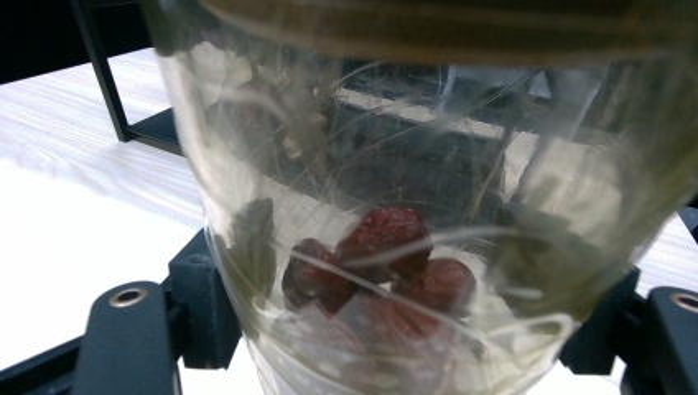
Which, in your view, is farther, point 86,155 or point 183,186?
point 86,155

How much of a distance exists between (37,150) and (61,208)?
110 millimetres

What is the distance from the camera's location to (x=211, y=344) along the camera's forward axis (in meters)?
0.072

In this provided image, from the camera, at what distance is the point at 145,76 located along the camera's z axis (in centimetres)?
53.3

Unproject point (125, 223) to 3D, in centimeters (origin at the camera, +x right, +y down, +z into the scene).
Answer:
(-17.7, 2.0, 28.3)

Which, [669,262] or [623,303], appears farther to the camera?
[669,262]

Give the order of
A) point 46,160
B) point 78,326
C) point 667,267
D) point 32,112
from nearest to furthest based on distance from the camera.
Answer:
1. point 78,326
2. point 667,267
3. point 46,160
4. point 32,112

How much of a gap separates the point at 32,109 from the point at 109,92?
15.7cm

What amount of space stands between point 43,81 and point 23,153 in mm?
202

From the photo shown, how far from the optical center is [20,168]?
12.79 inches

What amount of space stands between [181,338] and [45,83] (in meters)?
0.582

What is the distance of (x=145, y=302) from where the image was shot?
0.062 meters

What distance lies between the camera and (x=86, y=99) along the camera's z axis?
17.71 inches

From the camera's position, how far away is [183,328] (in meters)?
0.070

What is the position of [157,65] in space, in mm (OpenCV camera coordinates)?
(-312, -219, 581)

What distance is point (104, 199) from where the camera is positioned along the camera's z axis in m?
0.302

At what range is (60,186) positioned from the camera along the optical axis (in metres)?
0.310

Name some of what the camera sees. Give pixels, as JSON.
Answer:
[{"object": "jar", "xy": [412, 204]}]
